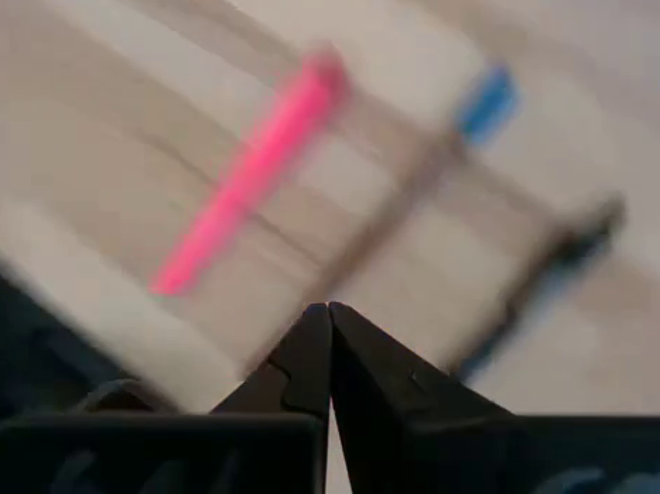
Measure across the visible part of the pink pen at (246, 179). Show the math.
Real size ≈ 13.8 cm
Endpoints: (158, 293), (340, 60)
Apparent size = √((340 - 158)² + (293 - 60)²) = 296 px
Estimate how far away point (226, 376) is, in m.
0.22
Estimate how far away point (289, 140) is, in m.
0.20
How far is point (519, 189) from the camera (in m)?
0.17
